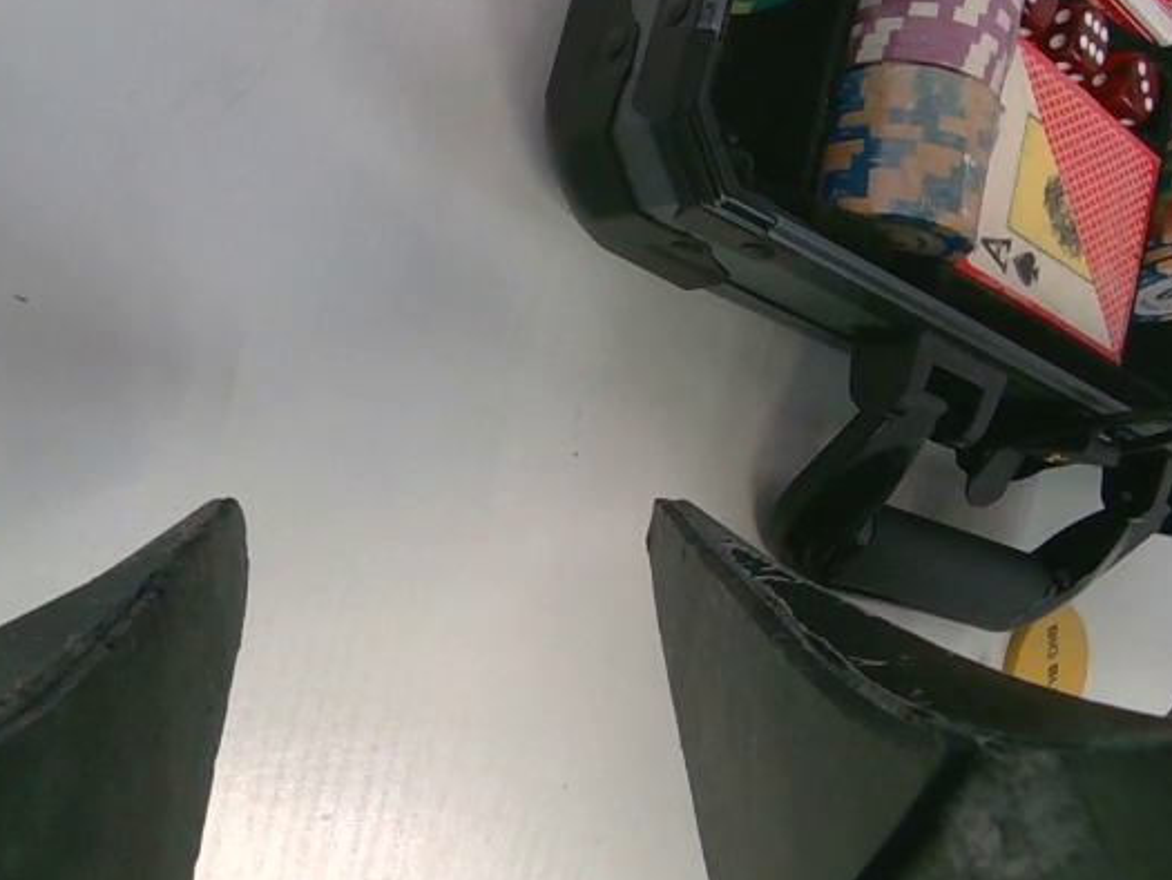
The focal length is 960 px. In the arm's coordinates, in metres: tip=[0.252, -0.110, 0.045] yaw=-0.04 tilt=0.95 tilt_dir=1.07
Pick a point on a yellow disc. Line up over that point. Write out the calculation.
Yellow disc: at (1048, 653)
Where the gripper would land: (340, 488)
Gap right in the picture ≈ 0.256 m
Gap up in the picture ≈ -0.076 m
Picture right, in the arm's axes = (cos(yaw), sin(yaw)) = (cos(-0.04), sin(-0.04)) = (0.999, -0.040)
Picture up, in the arm's axes = (-sin(yaw), cos(yaw)) = (0.040, 0.999)
Move = gap right × picture right + gap up × picture up = 0.256 × (0.999, -0.040) + (-0.076) × (0.040, 0.999) = (0.253, -0.086) m
Goal = tip + move = (0.252, -0.110) + (0.253, -0.086) = (0.505, -0.196) m
Length of the move = √(0.253² + (-0.086)²) = 0.267 m
Lined up to begin with (within 0.02 m)? 0.267 ≥ 0.02, so no
